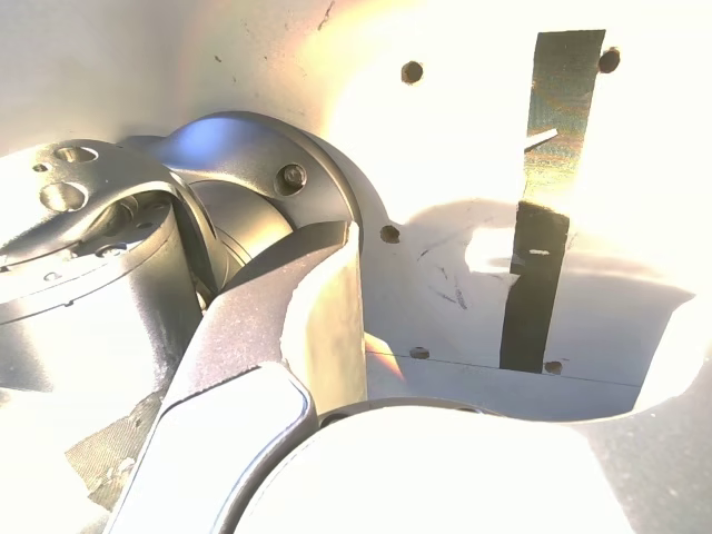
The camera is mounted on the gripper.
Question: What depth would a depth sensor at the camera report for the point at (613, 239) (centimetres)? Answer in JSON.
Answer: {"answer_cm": 17.1}

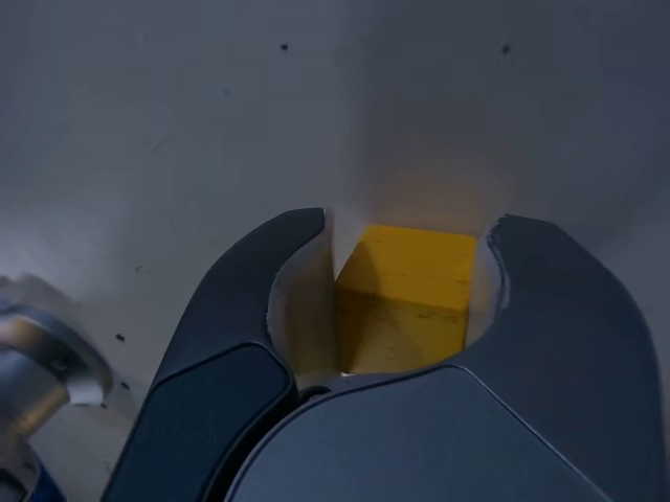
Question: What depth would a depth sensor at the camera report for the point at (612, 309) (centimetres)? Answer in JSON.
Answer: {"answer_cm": 7.0}

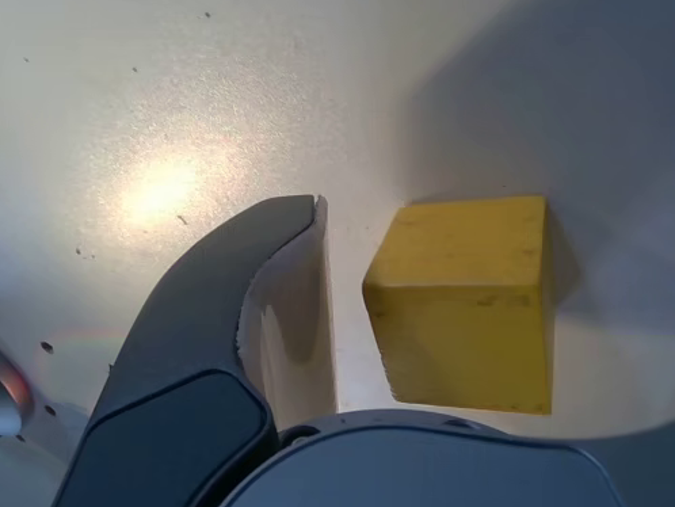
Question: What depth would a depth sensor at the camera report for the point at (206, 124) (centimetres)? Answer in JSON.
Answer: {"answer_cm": 16.3}

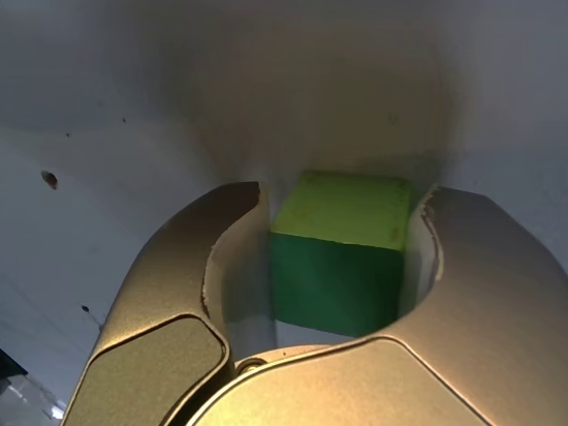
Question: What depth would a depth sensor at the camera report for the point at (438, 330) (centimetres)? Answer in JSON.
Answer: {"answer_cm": 6.3}

